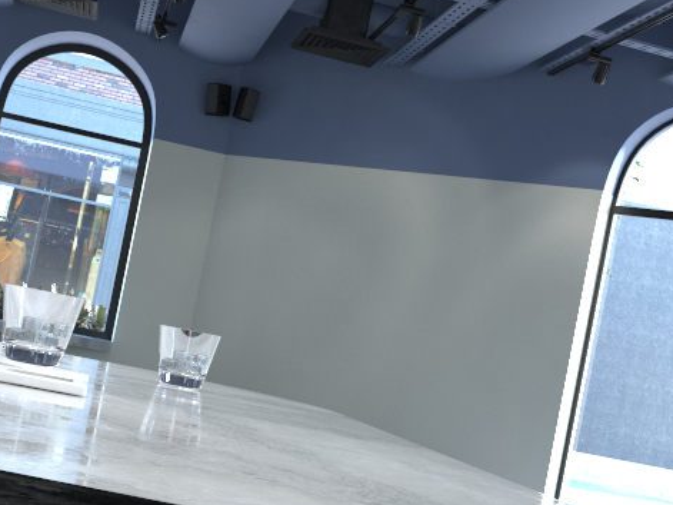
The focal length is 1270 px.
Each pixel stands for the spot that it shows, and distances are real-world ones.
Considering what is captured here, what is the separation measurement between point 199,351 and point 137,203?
871cm

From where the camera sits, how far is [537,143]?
8.95 metres

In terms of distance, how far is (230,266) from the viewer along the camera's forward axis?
33.6 ft

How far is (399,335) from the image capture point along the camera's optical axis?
928 centimetres

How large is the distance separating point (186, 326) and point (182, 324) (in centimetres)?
4

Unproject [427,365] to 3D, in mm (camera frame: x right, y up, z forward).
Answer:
(660, -816, 9104)

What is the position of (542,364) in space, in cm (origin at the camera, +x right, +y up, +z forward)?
(141, -76, 863)

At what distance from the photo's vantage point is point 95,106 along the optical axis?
10.8 metres

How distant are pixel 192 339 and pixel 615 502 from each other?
671 cm

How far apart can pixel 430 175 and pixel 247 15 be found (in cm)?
178

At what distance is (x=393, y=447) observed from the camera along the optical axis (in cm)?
170

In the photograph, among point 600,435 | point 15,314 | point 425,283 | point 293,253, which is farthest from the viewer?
point 293,253

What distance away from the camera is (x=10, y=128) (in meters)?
10.6

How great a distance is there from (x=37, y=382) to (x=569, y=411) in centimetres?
747

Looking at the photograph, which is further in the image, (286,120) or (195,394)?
(286,120)

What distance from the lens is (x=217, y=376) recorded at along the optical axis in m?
10.1

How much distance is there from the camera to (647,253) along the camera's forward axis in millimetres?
8587

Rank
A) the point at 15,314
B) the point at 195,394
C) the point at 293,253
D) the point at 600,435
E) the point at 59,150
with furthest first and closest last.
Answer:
the point at 59,150
the point at 293,253
the point at 600,435
the point at 195,394
the point at 15,314

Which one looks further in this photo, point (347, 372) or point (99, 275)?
point (99, 275)

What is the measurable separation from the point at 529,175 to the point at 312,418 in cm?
708

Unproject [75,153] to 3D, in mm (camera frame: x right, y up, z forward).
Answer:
(-2187, 819, 10726)

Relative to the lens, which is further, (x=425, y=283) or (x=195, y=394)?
(x=425, y=283)

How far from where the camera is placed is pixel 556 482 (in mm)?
8601
